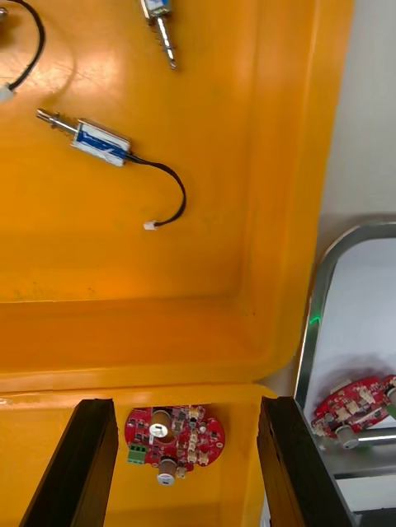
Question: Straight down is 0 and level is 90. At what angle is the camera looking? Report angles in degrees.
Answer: About 26°.

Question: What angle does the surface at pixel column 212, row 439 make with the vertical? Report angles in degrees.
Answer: About 84°.

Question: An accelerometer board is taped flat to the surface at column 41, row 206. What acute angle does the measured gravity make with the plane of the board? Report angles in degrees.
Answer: About 89°.

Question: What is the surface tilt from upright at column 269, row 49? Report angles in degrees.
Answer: About 3°.

